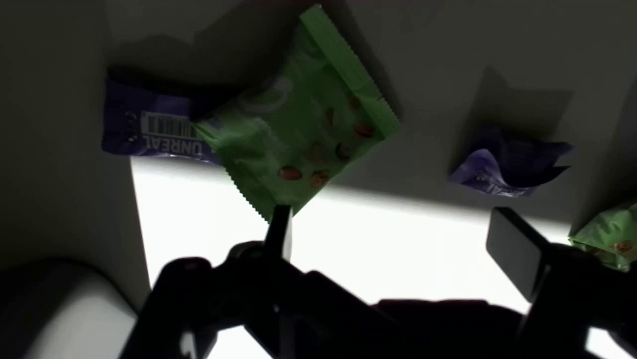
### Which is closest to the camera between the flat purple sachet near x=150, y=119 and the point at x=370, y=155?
flat purple sachet near x=150, y=119

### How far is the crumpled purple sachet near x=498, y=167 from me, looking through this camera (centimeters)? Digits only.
21.9

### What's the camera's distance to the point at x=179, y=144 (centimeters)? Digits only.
20.5

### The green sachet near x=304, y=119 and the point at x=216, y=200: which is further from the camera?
point at x=216, y=200

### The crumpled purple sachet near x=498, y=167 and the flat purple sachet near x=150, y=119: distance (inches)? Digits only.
7.9

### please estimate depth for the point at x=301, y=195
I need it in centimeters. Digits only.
21.8

